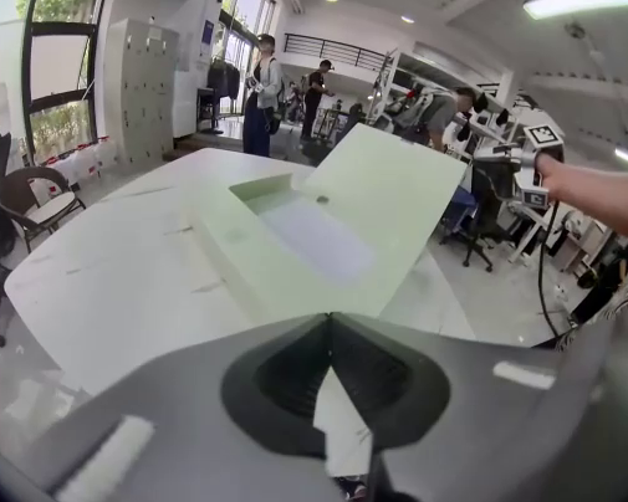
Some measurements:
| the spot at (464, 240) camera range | 195 cm |
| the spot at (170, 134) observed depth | 211 cm |
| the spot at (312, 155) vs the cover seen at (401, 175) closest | the cover seen at (401, 175) |
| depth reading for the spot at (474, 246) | 181 cm |
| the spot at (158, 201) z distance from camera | 30 cm |
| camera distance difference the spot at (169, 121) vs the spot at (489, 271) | 29 cm |
